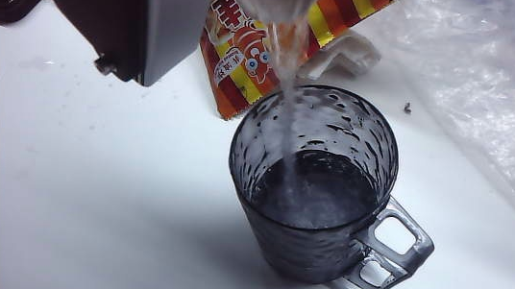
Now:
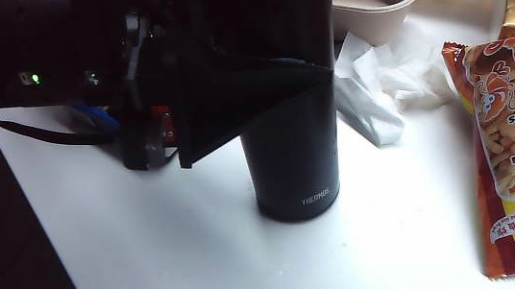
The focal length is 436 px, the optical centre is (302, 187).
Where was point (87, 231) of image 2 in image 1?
out of view
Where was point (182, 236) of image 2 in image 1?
out of view
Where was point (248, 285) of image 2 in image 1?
[1, 190]
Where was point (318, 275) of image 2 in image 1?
[70, 161]
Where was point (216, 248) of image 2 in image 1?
out of view
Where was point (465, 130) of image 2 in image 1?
out of view
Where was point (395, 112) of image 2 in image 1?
out of view
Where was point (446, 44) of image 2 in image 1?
out of view
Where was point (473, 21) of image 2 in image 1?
out of view
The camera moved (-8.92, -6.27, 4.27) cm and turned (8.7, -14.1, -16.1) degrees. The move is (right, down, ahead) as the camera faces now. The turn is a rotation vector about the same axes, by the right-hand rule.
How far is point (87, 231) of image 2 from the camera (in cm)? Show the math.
Match in image 1: out of view, so can't triangulate
Estimated depth ≈ 33.3 cm
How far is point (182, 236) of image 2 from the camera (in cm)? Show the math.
Match in image 1: out of view, so can't triangulate
Estimated depth ≈ 32.3 cm
